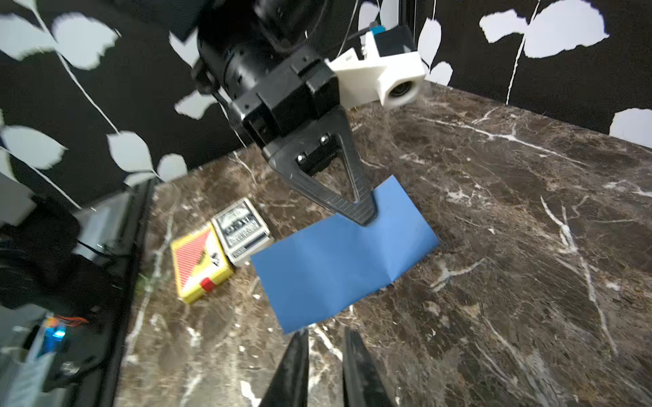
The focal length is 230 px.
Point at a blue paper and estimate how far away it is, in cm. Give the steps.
Position in the image: (338, 260)
Edge pixels: (269, 299), (419, 213)
Size in the image = √((419 − 269)² + (299 − 213)²) = 173 px
Real size ≈ 11.4 cm
Depth = focal length × real size / size in the image = 230 × 11.4 / 173 = 15.2 cm
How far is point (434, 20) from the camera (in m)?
0.538
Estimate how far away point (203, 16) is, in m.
0.168
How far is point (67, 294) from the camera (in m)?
0.272
